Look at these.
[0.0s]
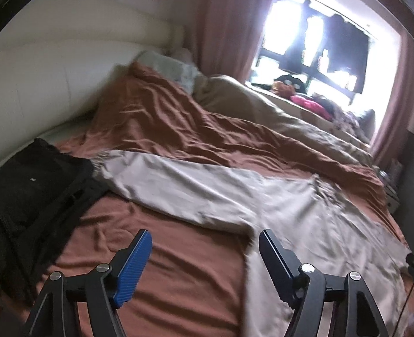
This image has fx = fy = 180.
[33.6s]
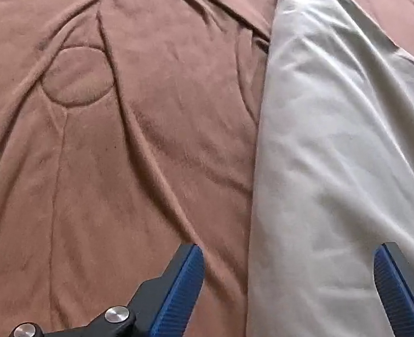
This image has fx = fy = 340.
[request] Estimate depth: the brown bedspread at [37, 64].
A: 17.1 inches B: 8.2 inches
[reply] B
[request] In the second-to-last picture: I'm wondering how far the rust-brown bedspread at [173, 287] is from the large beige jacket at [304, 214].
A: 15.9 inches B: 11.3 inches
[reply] A
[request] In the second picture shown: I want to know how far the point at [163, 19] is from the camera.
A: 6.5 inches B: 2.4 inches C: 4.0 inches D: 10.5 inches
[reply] D
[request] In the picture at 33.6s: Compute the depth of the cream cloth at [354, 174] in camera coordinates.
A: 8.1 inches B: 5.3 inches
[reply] A
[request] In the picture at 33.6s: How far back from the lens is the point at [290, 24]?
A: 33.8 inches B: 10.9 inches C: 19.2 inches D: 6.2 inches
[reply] B
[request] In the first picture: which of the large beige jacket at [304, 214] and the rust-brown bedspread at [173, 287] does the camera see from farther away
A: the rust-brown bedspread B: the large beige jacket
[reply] B
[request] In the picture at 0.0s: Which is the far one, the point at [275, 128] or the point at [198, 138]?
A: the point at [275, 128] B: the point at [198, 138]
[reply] A
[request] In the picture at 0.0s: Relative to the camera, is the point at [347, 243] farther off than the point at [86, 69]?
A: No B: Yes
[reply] A
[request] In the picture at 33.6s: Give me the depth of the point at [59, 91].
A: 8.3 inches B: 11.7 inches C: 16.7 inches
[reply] A
